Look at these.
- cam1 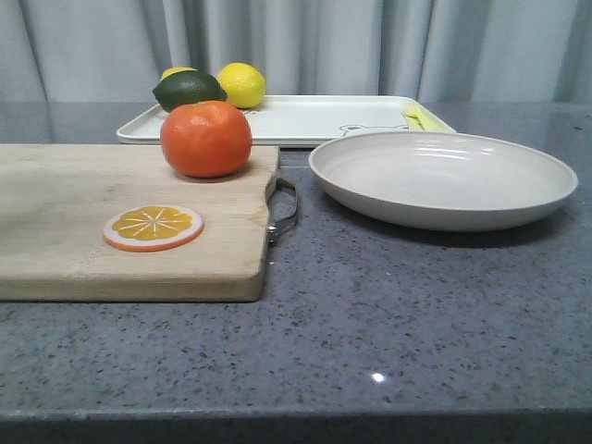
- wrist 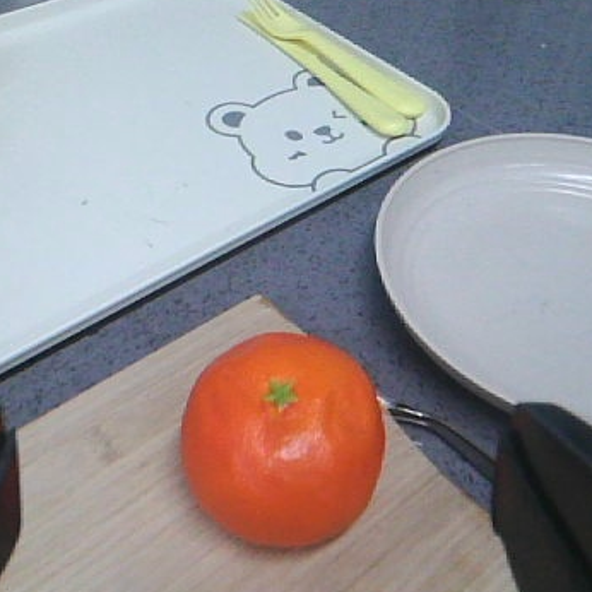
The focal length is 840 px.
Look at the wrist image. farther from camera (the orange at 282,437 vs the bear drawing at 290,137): The bear drawing
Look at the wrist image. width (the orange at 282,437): 6.8 centimetres
